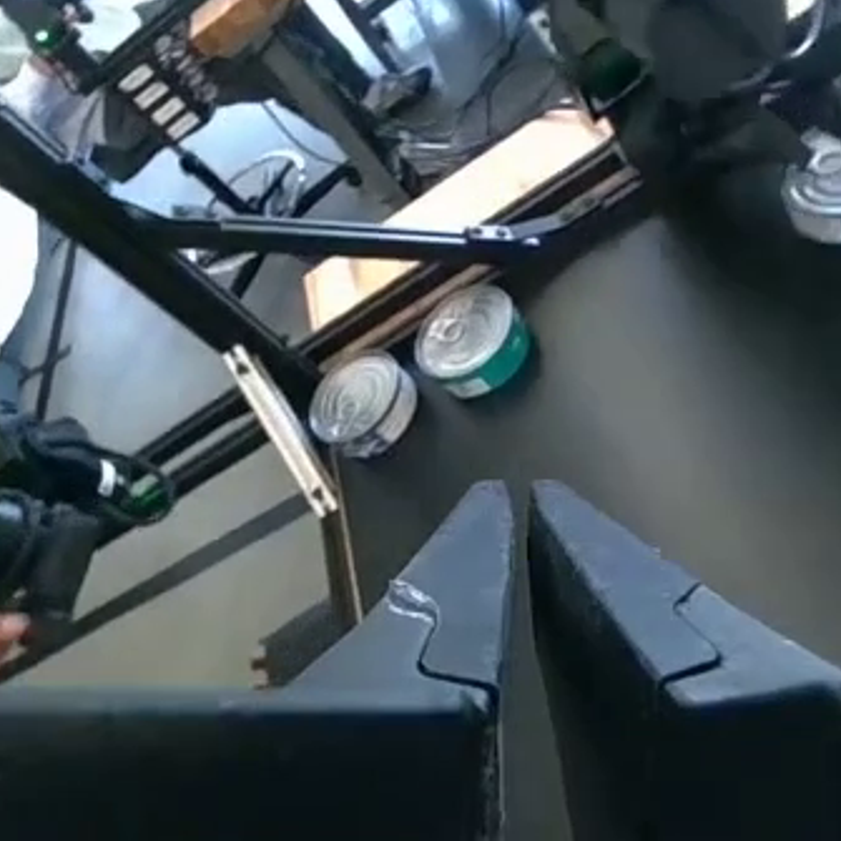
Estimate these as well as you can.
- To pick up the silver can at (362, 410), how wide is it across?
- Approx. 3.2 inches.
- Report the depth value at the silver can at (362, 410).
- Approx. 25.4 inches.
